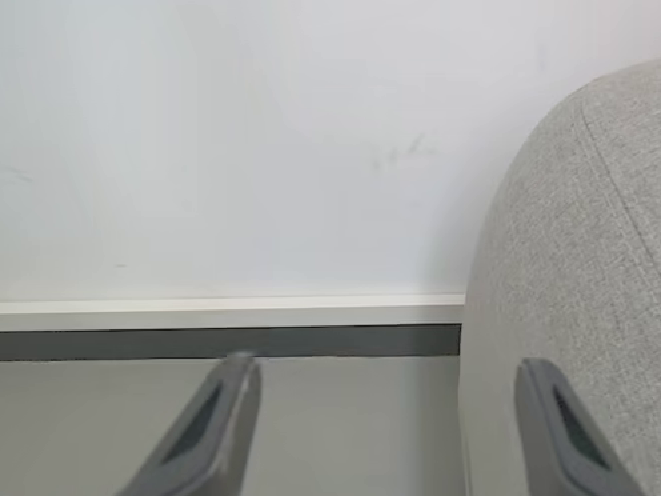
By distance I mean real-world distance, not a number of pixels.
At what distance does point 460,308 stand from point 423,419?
10.3 cm

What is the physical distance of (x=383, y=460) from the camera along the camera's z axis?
0.524 m

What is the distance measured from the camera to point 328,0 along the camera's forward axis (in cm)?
44.0

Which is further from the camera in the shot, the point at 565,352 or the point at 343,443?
the point at 343,443

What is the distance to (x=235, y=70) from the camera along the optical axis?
0.471 meters

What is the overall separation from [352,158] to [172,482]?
434mm

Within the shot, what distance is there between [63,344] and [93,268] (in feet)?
0.334

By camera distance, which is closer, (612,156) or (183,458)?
(183,458)

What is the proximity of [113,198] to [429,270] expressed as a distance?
0.260 m

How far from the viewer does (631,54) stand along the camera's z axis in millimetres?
440

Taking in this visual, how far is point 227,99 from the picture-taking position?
0.484m

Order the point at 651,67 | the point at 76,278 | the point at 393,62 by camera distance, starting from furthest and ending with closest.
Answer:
the point at 76,278, the point at 393,62, the point at 651,67

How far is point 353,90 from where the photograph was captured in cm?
47.2

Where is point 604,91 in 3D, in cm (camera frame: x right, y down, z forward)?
(12.6, -7.2, 30.1)

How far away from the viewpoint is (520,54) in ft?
1.469

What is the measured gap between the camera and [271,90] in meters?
0.476

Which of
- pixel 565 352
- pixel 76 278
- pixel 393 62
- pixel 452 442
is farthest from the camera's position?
pixel 76 278

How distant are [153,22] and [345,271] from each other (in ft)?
0.771

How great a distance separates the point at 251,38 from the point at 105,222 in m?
0.199

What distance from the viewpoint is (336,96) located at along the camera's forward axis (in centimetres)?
47.6

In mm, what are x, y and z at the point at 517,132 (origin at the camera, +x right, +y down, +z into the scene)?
(136, -84, 481)

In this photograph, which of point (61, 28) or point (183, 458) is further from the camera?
point (61, 28)

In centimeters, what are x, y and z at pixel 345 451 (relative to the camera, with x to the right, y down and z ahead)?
(1.1, 17.1, 53.6)
